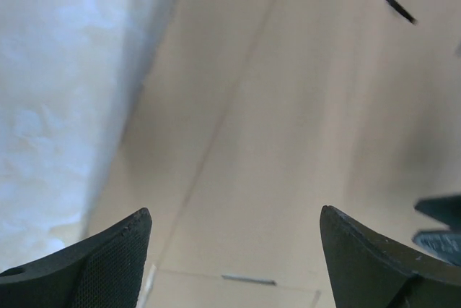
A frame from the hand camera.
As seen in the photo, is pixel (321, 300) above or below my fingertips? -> below
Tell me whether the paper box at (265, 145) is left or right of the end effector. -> right
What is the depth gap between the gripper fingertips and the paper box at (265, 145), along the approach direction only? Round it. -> 0.11 metres
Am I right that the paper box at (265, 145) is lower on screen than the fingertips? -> no
